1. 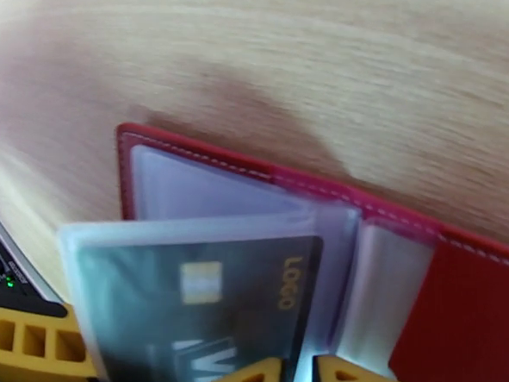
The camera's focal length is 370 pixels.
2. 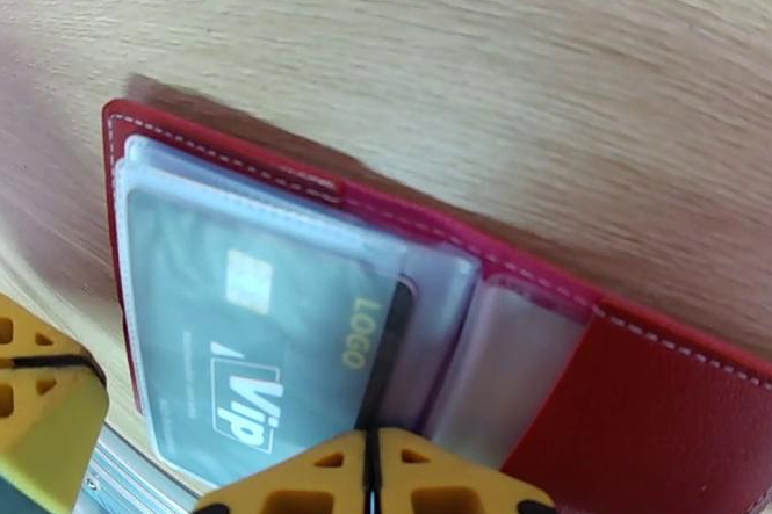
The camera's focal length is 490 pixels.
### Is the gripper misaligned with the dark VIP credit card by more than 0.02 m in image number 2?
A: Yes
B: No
A

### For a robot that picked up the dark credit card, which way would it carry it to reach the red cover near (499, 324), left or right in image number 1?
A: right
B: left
A

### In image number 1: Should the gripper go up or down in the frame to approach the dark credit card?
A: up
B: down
A

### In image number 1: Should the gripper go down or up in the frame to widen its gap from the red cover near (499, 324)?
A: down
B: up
A

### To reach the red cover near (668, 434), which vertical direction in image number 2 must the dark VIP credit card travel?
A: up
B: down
B

